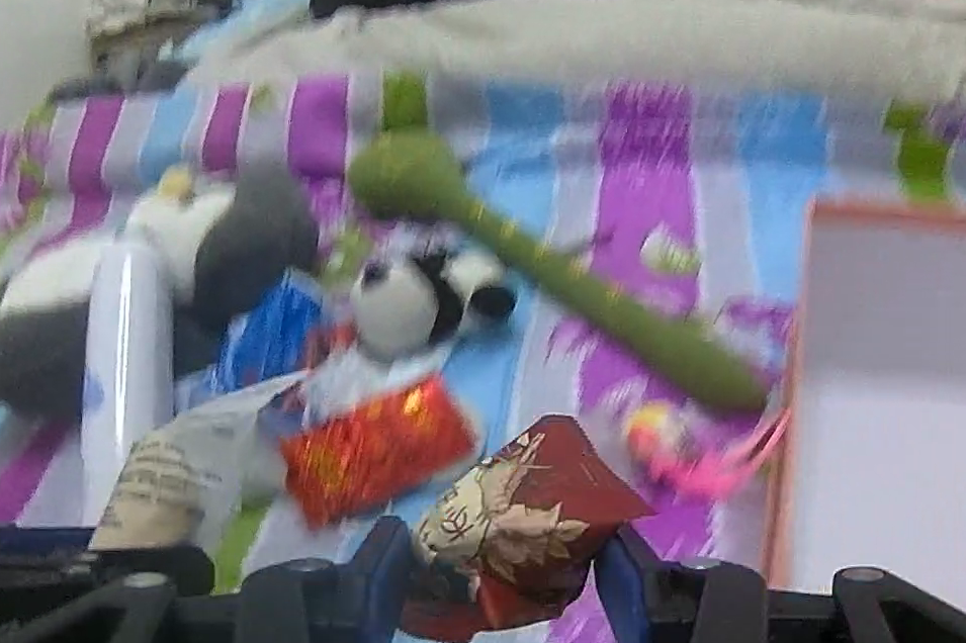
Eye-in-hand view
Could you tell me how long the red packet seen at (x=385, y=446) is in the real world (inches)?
The longest visible dimension of the red packet seen at (x=385, y=446) is 4.2 inches.
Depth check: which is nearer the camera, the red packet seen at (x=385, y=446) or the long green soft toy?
Looking at the red packet seen at (x=385, y=446) and the long green soft toy, what sits nearer the lens is the red packet.
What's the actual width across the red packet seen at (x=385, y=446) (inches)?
The estimated width of the red packet seen at (x=385, y=446) is 2.1 inches.
